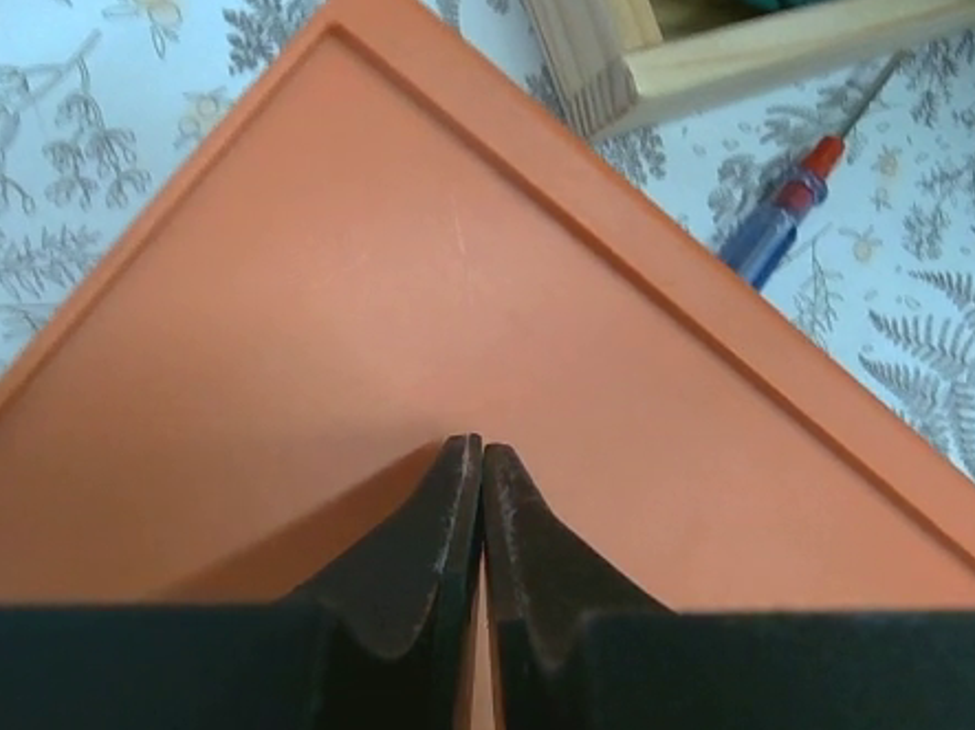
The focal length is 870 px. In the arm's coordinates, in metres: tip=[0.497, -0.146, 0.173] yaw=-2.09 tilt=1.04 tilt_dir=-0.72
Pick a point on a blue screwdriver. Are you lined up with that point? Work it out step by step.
Blue screwdriver: at (767, 231)
Where the gripper would land if lowered vertically: (342, 463)
Gap right in the picture: about 0.159 m
Gap up in the picture: about 0.089 m
Picture right, in the arm's axes = (cos(yaw), sin(yaw)) = (cos(-2.09), sin(-2.09)) = (-0.496, -0.868)
Picture up, in the arm's axes = (-sin(yaw), cos(yaw)) = (0.868, -0.496)
Move = gap right * picture right + gap up * picture up = 0.159 * (-0.496, -0.868) + 0.089 * (0.868, -0.496) = (-0.002, -0.182) m
Goal = tip + move = (0.497, -0.146) + (-0.002, -0.182) = (0.495, -0.328) m
Length of the move = sqrt((-0.002)^2 + (-0.182)^2) = 0.182 m
Lined up (within 0.02 m)? 0.182 >= 0.02, so no
